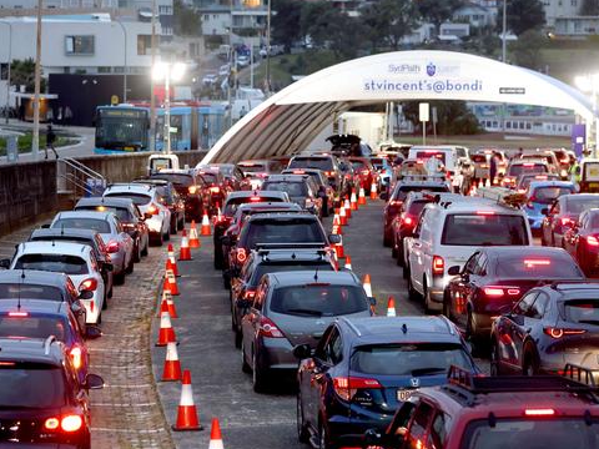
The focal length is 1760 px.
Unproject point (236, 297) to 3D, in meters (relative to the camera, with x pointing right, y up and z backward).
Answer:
(-0.89, -1.03, -24.80)

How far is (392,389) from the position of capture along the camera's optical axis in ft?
49.7

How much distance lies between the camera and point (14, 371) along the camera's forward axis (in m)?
13.3

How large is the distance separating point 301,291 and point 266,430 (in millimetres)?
2725

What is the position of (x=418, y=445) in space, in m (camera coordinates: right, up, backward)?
(0.71, -1.31, -10.42)

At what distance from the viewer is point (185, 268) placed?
36848 millimetres

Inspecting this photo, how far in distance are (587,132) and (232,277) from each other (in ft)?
172

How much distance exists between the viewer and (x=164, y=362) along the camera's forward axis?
23.3 m

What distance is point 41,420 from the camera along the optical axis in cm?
1308

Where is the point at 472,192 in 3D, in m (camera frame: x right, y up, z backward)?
(5.61, 1.03, -57.08)

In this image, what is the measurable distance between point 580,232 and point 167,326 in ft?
38.6

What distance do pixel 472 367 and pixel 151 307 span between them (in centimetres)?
1553

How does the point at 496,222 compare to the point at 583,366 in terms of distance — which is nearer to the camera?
the point at 583,366

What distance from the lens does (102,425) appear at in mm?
18633

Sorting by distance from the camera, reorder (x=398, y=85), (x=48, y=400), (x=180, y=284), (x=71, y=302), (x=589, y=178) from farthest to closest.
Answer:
1. (x=398, y=85)
2. (x=589, y=178)
3. (x=180, y=284)
4. (x=71, y=302)
5. (x=48, y=400)

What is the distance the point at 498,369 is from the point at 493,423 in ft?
35.3

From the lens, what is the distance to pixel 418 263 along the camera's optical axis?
93.9 ft

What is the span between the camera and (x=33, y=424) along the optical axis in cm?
1305

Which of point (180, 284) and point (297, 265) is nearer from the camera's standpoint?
point (297, 265)

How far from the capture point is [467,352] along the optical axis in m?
15.7

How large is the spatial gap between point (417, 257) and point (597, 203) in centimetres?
981

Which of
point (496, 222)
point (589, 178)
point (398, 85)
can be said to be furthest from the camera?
point (398, 85)

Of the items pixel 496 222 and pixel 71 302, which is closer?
pixel 71 302
